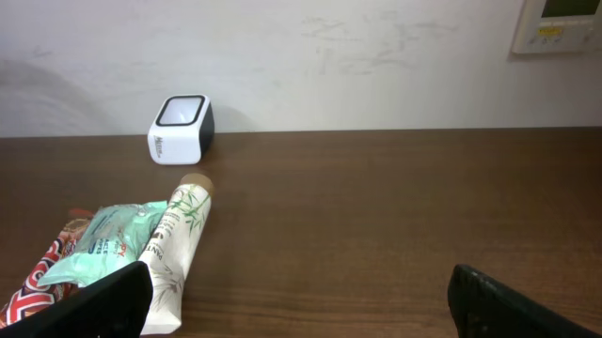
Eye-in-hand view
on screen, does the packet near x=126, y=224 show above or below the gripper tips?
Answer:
above
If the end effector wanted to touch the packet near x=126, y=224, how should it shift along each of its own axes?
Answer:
18.5 cm to the left, 11.9 cm down, 19.7 cm forward
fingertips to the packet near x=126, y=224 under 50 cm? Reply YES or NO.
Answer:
YES
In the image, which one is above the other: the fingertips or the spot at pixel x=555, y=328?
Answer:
the fingertips
